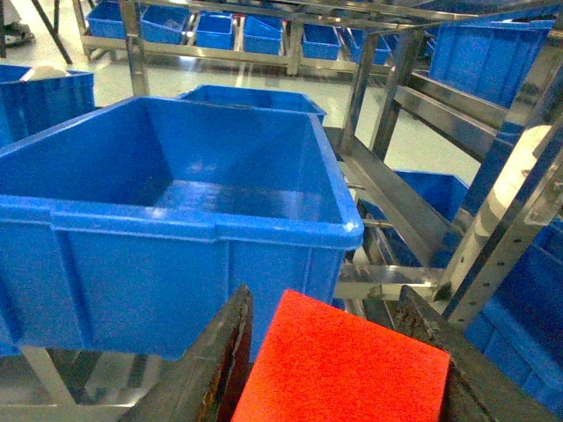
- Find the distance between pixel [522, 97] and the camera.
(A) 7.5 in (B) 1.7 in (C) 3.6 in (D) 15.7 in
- (D) 15.7 in
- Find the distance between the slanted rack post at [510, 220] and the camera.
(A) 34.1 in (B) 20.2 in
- (B) 20.2 in
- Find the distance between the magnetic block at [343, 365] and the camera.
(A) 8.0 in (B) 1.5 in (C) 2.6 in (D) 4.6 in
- (C) 2.6 in
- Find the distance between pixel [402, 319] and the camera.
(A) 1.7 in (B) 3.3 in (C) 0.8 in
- (B) 3.3 in
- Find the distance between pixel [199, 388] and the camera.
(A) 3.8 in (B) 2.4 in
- (B) 2.4 in
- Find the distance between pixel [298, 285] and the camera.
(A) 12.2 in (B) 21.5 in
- (A) 12.2 in
